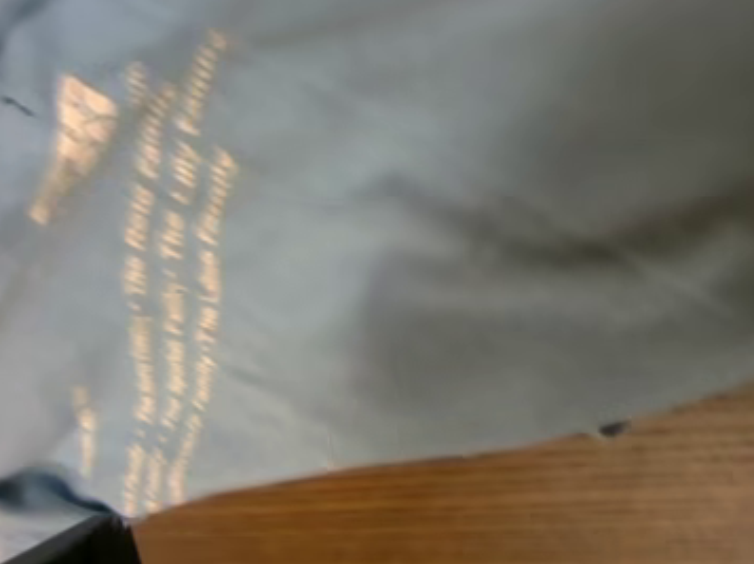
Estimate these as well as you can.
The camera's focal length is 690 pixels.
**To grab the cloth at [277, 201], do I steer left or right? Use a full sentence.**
With the gripper as reference, the cloth at [277, 201] sits to the left.

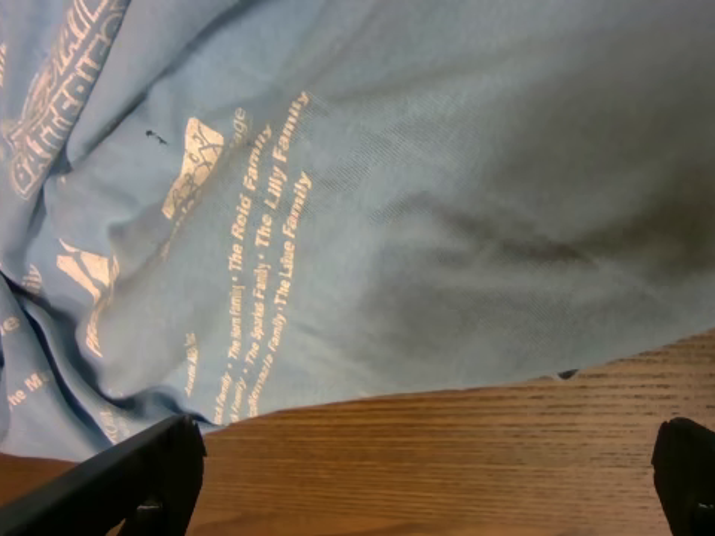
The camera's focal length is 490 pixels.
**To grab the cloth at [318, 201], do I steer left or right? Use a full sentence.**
With the gripper as reference, the cloth at [318, 201] sits to the left.

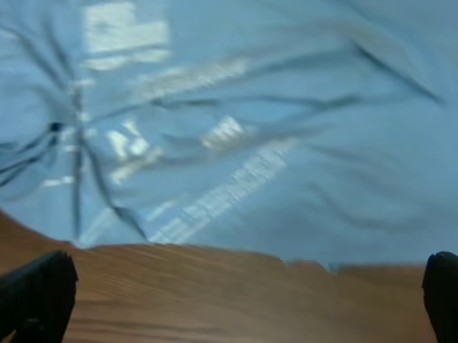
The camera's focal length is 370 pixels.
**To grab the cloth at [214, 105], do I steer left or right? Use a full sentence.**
With the gripper as reference, the cloth at [214, 105] sits to the left.

